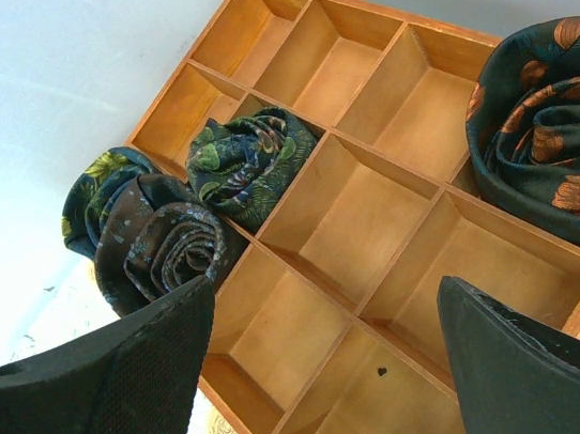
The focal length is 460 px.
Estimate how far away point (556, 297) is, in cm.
24.1
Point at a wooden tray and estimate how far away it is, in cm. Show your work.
Pixel: (326, 382)
Endpoints: (231, 423), (490, 36)
Apparent size = √((490 − 231)² + (423 − 36)²) = 466 px
True size ≈ 25.8 cm
Distance from the camera = focal length × true size / apparent size = 460 × 25.8 / 466 = 25.5 cm
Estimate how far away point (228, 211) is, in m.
0.287
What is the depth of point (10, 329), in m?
0.432
